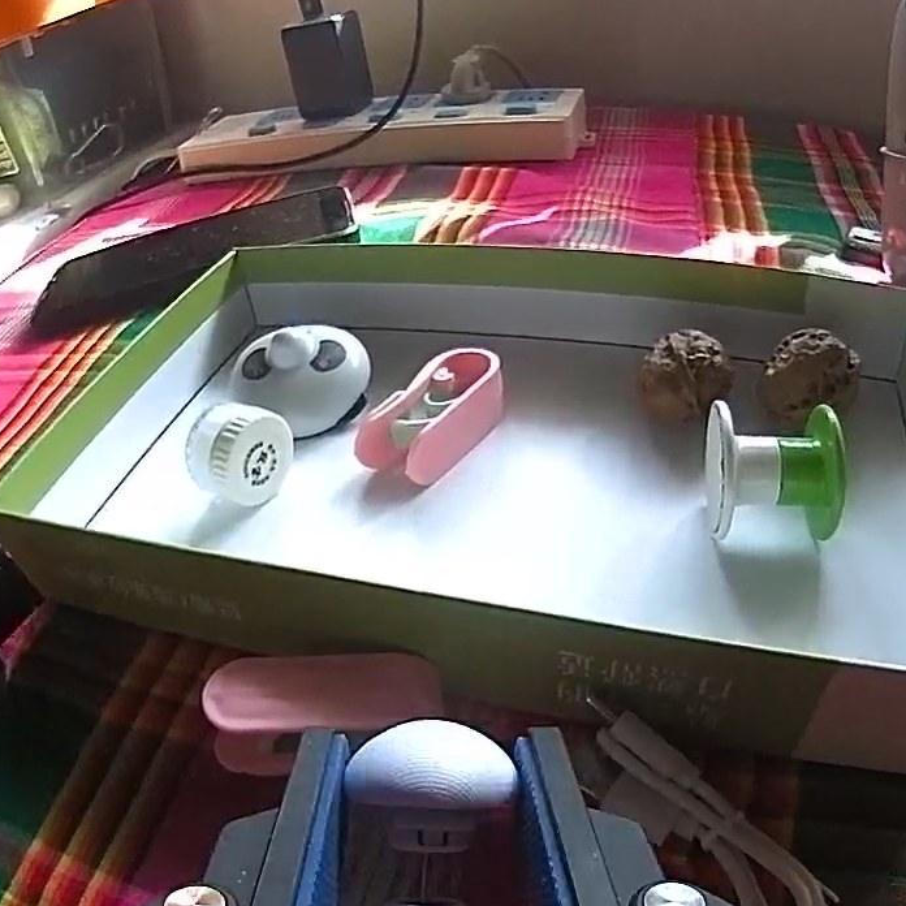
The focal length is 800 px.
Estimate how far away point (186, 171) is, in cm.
46.2
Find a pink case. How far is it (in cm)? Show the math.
Pixel: (258, 702)
Edge pixels: (208, 717), (442, 710)
Size in the image = √((442 - 208)² + (717 - 710)²) = 234 px
Actual size ≈ 4.6 cm
Distance from the camera = focal length · actual size / size in the image = 800 · 4.6 / 234 = 15.7 cm
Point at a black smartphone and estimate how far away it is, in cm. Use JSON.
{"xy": [142, 274], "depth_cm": 34.4}
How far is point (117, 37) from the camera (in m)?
0.52
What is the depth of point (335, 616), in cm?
16.2
